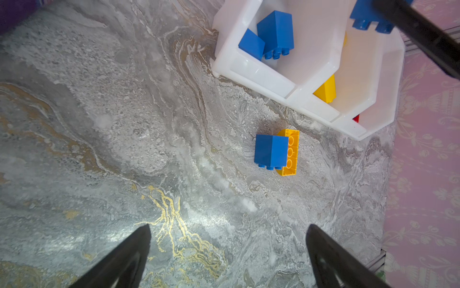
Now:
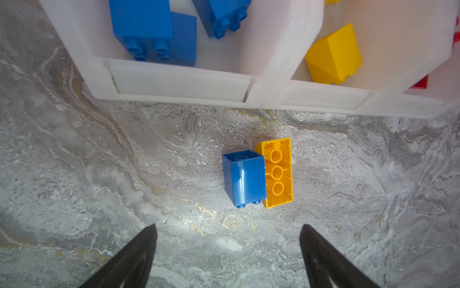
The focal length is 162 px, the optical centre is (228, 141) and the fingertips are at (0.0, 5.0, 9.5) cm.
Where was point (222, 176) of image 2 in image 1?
[253, 150]
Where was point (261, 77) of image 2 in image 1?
[301, 87]
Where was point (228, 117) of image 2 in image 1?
[263, 109]
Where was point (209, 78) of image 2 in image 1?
[276, 77]
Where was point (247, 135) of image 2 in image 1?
[271, 125]
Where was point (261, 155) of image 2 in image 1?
[286, 136]
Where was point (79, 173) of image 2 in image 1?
[167, 121]
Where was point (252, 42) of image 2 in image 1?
[292, 66]
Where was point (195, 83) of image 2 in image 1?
[268, 78]
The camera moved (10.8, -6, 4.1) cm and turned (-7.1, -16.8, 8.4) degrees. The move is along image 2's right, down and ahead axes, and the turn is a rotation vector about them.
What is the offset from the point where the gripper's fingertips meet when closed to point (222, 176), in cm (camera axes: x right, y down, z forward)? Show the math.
In image 1: (253, 150)
Lens distortion: small
Corrected for the turn = (253, 150) rotated by (7.1, 16.8, -8.4) degrees = (305, 122)
Shift in x = 305 - 222 = 83 px
Pixels from centre = 305 - 228 = 77 px
Depth = (focal length × move right - pixels from centre × move ahead) / shift = (162 × 10.8 - 77 × 4.1) / 83 = (1749.6 - 315.7) / 83 = 1433.9 / 83 = 17.3 cm
Right of the camera ≈ -0.6 cm
Down from the camera ≈ 3.5 cm
Offset = (right, down, depth) - fingertips = (-0.6, 3.5, 17.3) - (0.0, 5.0, 9.5) = (-0.6, -1.5, 7.8) cm
Is that point where the fingertips would close? no
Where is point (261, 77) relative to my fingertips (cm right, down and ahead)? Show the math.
In image 1: (301, 87)
Lens distortion: small
Corrected for the turn = (301, 87) rotated by (7.1, 16.8, -8.4) degrees = (363, 32)
Shift in x = 363 - 261 = 102 px
Pixels from centre = 363 - 228 = 135 px
Depth = (focal length × move right - pixels from centre × move ahead) / shift = (162 × 10.8 - 135 × 4.1) / 102 = (1749.6 - 553.5) / 102 = 1196.1 / 102 = 11.7 cm
Right of the camera ≈ 2.5 cm
Down from the camera ≈ -4.4 cm
Offset = (right, down, depth) - fingertips = (2.5, -4.4, 11.7) - (0.0, 5.0, 9.5) = (2.5, -9.4, 2.2) cm
Is that point where the fingertips would close? no
